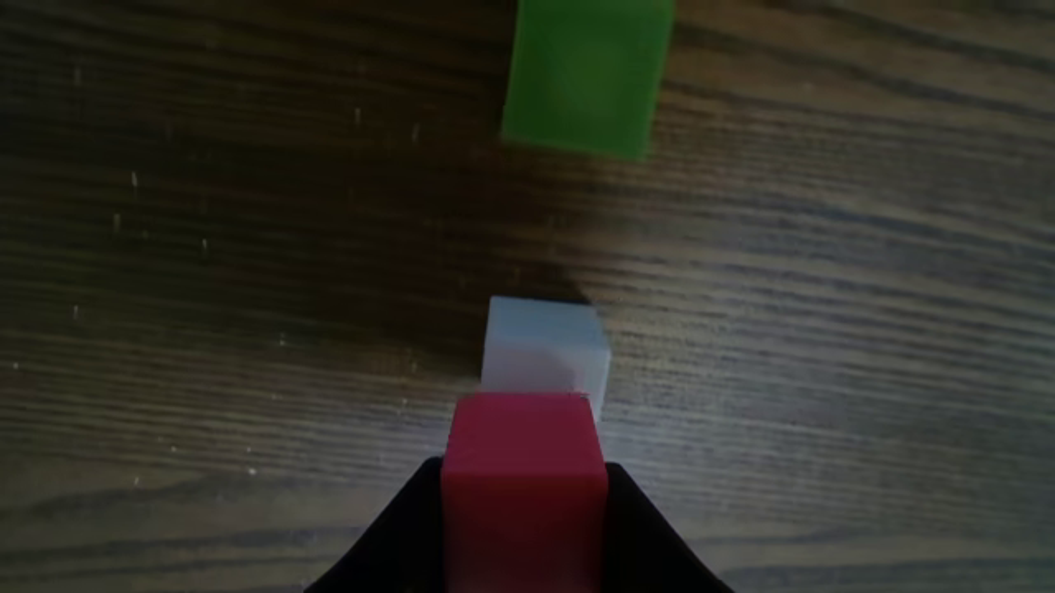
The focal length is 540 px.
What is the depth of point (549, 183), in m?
0.12
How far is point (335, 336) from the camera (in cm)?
13.3
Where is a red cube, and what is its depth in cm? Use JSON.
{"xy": [526, 475], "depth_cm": 7.9}
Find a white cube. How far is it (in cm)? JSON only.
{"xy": [548, 350], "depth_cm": 11.2}
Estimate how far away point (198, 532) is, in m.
0.15
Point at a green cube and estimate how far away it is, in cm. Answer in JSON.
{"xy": [589, 74], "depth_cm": 9.1}
